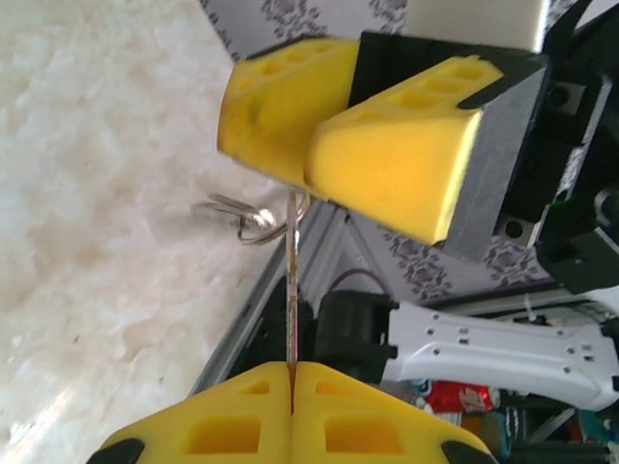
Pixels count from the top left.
Operator: Is the spot at x=21, y=431 in front of the spot at x=138, y=230, as seen from the camera?
Robot: yes
Operator: Is the spot at x=321, y=413 in front of the spot at x=104, y=419, as seen from the camera?
Robot: yes
Operator: Is the spot at x=18, y=176 in front of the spot at x=261, y=211, as seen from the camera?
Robot: yes
